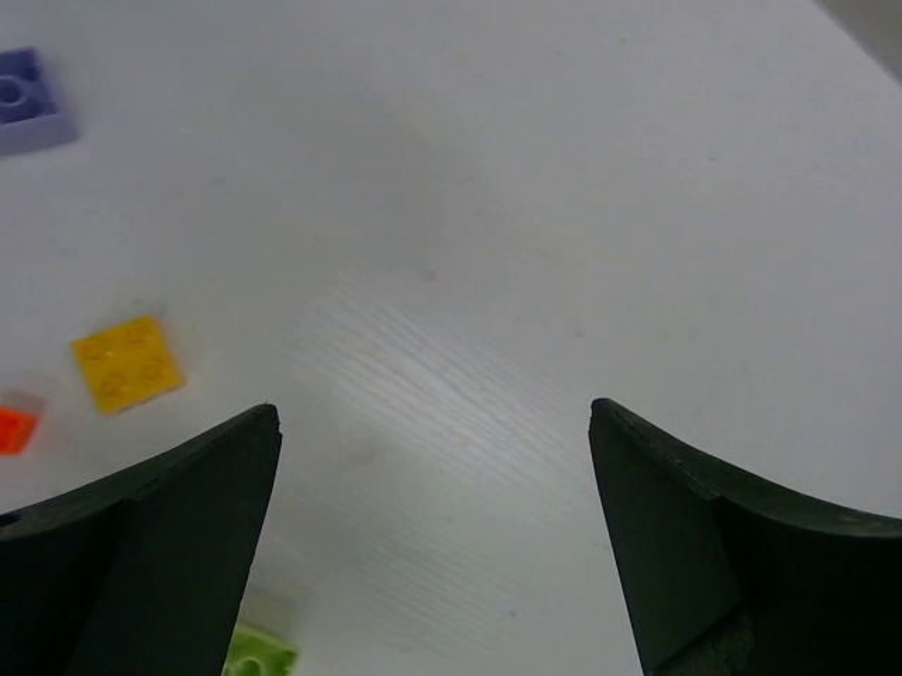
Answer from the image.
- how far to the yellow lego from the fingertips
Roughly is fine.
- 6 inches.
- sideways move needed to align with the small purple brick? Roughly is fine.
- Left: 6 inches.
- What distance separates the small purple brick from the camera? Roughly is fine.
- 9 inches.
